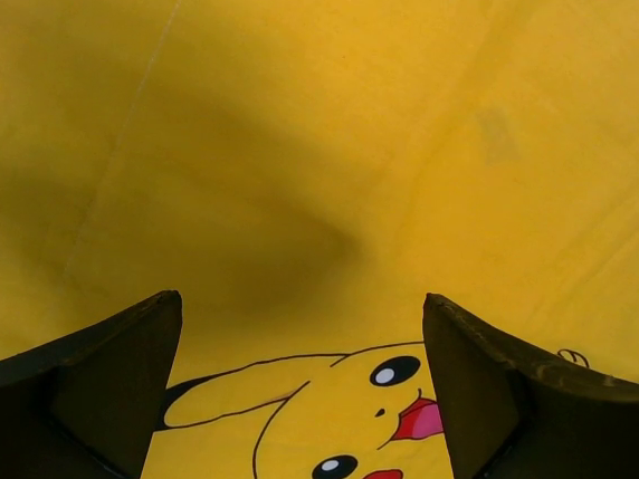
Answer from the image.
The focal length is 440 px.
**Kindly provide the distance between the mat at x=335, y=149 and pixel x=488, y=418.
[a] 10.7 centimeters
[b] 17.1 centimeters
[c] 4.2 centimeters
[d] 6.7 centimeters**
a

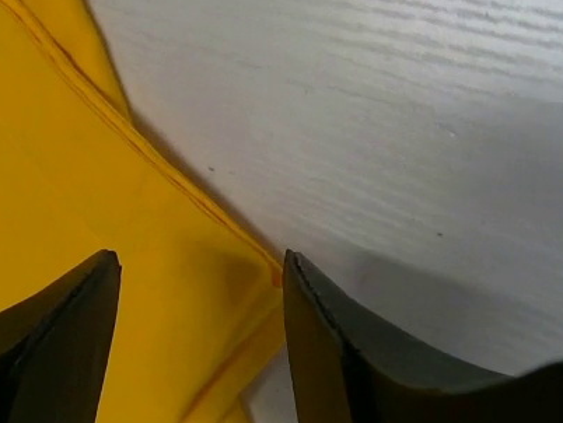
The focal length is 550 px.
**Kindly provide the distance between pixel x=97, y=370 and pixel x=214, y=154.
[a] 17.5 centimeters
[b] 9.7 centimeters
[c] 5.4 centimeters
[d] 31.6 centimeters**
b

